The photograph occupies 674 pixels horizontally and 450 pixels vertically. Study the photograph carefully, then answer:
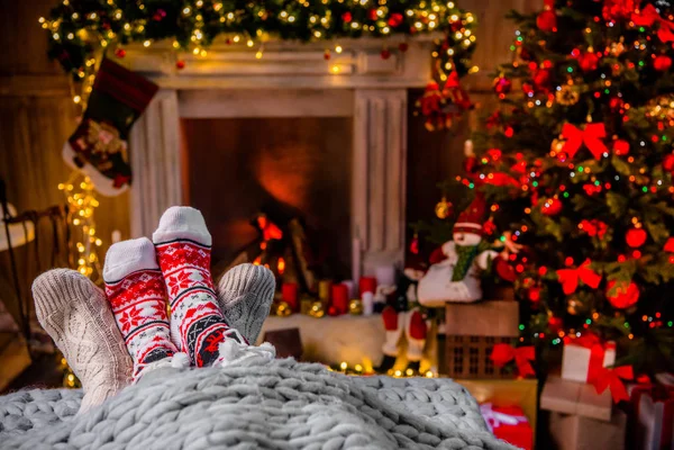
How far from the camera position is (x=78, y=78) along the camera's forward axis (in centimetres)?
281

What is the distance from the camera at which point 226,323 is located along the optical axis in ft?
3.65

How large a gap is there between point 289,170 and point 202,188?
44cm

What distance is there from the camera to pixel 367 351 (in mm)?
2949

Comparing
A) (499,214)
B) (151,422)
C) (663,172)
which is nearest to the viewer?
(151,422)

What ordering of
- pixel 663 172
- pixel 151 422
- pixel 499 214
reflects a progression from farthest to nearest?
pixel 499 214 → pixel 663 172 → pixel 151 422

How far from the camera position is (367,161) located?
3025 mm

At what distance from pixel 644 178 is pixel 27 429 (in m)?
2.05

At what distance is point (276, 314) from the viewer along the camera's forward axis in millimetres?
3004

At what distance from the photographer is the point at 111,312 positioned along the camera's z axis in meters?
1.23

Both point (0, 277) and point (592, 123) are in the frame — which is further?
point (0, 277)

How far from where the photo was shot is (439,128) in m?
2.98

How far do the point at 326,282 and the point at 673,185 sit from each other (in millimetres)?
1531

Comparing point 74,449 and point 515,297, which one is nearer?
point 74,449

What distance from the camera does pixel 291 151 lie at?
3209 mm

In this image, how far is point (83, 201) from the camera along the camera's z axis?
118 inches

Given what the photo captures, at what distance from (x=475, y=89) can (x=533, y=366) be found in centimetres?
133

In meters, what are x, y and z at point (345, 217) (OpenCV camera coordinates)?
(0.04, -0.04, 3.27)

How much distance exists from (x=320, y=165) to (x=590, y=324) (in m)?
1.45

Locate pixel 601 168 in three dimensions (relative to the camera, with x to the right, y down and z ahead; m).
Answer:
(0.92, -0.20, 2.26)

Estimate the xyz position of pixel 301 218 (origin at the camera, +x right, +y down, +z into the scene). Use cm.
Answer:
(-17, -3, 318)

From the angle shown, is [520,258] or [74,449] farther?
[520,258]

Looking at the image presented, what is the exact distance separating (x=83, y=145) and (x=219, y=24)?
0.77m
